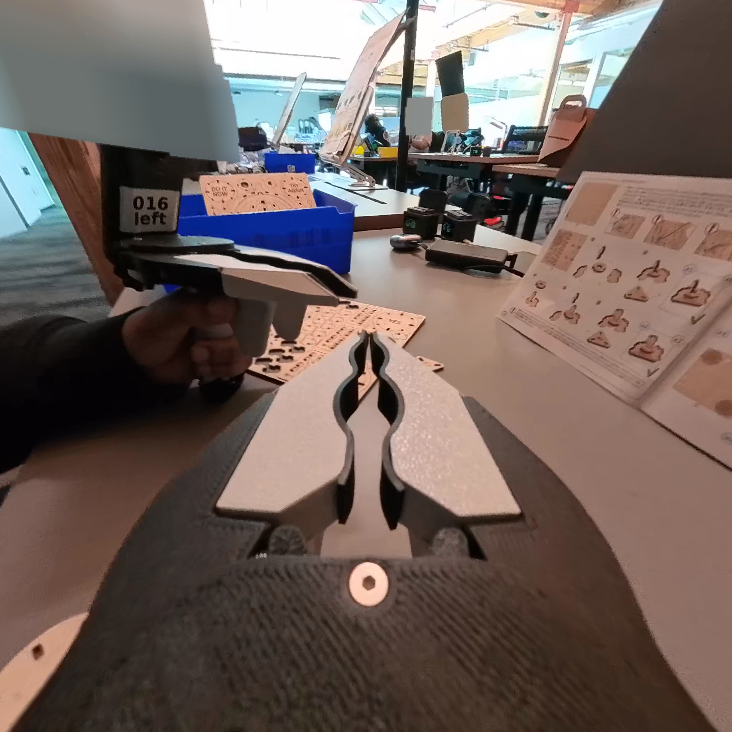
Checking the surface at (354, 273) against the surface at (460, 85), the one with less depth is the surface at (354, 273).
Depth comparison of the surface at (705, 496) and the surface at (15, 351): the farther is the surface at (15, 351).
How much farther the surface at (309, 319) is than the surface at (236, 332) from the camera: 18.1 centimetres.
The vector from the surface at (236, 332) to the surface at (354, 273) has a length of 35.4 centimetres.
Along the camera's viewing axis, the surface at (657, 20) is 29.8 centimetres out.
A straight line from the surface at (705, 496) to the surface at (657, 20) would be 43.0 centimetres long.
